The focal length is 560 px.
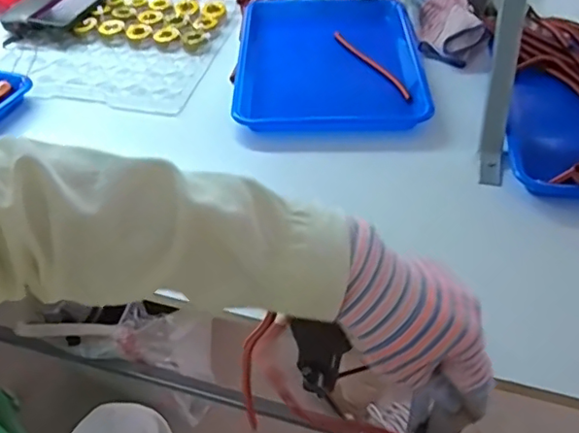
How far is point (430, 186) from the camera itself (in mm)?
650

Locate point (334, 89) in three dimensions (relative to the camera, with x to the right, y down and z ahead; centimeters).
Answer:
(6.1, -17.2, 76.2)

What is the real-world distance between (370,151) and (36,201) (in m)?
0.479

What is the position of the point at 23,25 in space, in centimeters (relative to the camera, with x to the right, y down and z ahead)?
(-41.4, -29.7, 85.9)

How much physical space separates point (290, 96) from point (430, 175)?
216 mm

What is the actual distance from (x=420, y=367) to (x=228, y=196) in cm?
13.4

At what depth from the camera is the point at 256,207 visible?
0.284 metres

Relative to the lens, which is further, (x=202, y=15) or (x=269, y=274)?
(x=202, y=15)

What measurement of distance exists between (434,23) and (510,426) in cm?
85.5

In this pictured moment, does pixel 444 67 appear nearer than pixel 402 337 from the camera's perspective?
No

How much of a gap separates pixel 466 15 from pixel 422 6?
0.108 meters

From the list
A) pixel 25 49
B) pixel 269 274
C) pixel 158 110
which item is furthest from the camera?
pixel 25 49

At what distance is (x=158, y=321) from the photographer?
3.339 ft

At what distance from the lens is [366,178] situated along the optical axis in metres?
0.669

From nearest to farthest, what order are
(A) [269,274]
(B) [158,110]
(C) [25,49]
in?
(A) [269,274] < (B) [158,110] < (C) [25,49]

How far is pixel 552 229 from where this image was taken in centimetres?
59.4

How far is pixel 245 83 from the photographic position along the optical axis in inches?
29.62

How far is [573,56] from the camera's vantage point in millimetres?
756

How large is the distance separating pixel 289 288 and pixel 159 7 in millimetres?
751

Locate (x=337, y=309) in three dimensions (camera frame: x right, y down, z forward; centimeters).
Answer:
(2.5, 4.8, 28.7)

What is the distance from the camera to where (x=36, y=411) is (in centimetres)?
120.0

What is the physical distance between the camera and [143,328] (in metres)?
0.992
